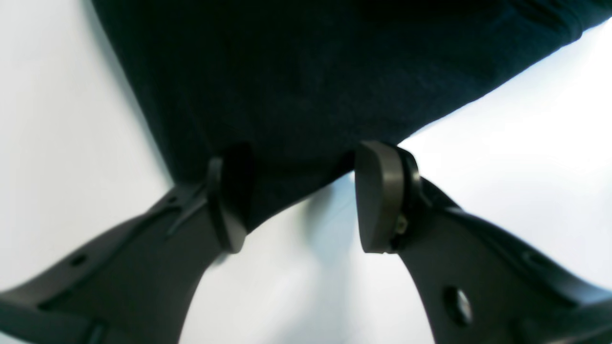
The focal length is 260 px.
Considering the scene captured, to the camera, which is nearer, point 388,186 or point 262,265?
point 388,186

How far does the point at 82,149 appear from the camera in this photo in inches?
4.25

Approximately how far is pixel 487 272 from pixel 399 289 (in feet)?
0.213

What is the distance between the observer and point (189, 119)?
0.108 m

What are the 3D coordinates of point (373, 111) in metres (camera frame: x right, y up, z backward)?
(0.029, 0.029, -0.120)

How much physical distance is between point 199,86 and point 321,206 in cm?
7.3

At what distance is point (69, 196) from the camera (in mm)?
105

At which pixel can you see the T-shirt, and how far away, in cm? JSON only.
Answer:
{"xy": [296, 95], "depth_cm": 11.6}

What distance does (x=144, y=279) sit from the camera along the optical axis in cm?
6.2

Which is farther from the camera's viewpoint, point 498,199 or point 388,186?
point 498,199

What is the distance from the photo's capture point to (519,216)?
0.426ft

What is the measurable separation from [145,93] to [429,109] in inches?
4.99

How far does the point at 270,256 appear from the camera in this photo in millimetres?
111

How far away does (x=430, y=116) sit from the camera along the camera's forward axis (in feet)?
0.408

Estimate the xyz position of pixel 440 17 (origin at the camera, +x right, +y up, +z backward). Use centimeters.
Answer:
(6.6, 8.0, -13.1)

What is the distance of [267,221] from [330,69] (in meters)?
0.074

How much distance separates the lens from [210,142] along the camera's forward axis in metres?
0.109
